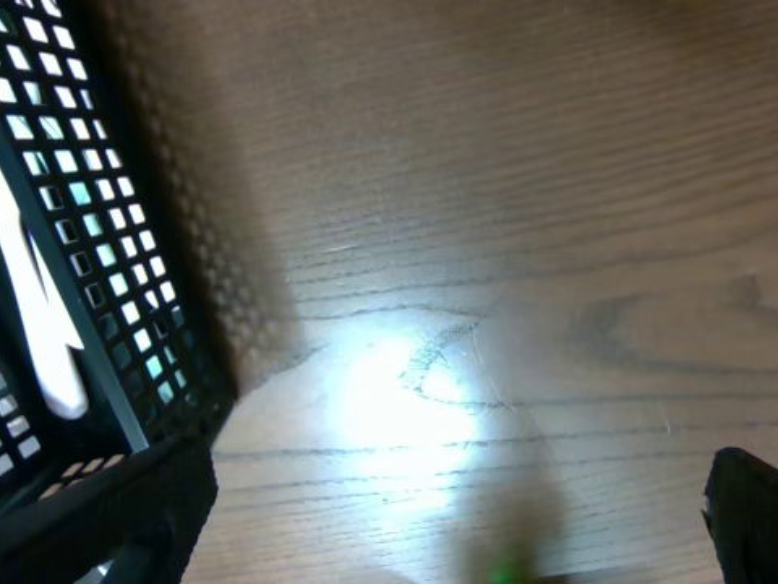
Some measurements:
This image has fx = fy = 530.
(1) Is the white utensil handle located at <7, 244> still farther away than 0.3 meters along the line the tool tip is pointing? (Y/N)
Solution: N.
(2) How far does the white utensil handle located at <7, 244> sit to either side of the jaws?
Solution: Left: 0.22 meters.
